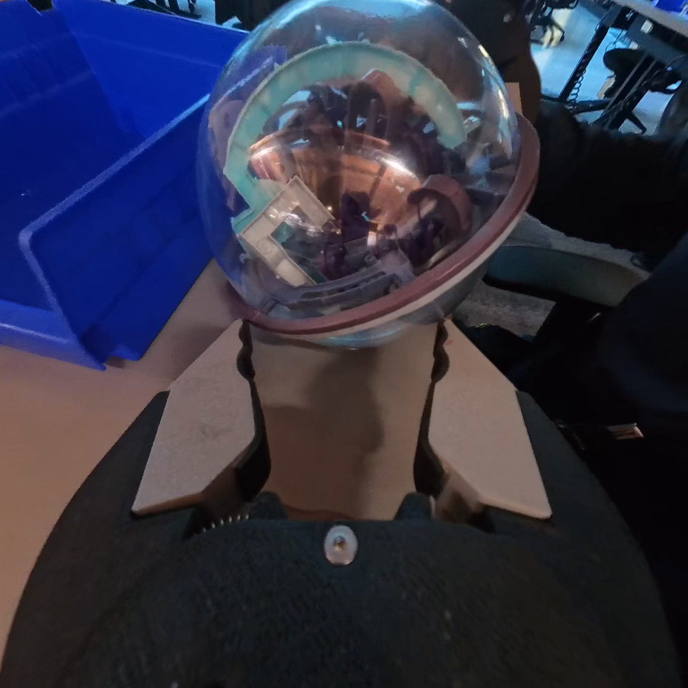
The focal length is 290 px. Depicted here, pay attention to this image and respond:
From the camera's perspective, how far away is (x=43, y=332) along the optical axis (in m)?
0.136

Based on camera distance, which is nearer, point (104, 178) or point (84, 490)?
point (84, 490)

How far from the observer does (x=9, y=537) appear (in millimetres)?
134

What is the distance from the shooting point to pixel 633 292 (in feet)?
0.782

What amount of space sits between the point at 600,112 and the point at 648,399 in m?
3.980

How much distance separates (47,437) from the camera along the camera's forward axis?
0.517ft

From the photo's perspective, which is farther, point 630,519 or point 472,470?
point 630,519

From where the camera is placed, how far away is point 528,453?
2.73 inches

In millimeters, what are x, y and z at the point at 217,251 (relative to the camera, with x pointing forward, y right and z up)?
(118, -52, 38)

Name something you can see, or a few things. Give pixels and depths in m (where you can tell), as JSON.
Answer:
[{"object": "dark maroon band", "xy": [495, 238]}, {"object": "maze ball", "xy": [357, 178], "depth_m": 0.096}]

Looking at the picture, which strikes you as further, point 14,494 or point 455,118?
point 14,494

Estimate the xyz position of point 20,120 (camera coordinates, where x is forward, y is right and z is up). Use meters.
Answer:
(0.246, -0.276, 0.191)

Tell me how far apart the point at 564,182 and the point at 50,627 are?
42.2 centimetres

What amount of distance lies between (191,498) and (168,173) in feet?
0.573

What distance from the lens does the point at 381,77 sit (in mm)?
95

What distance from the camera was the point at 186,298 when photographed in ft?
0.716

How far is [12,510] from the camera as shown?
13.9cm

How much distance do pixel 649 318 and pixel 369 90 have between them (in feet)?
0.816
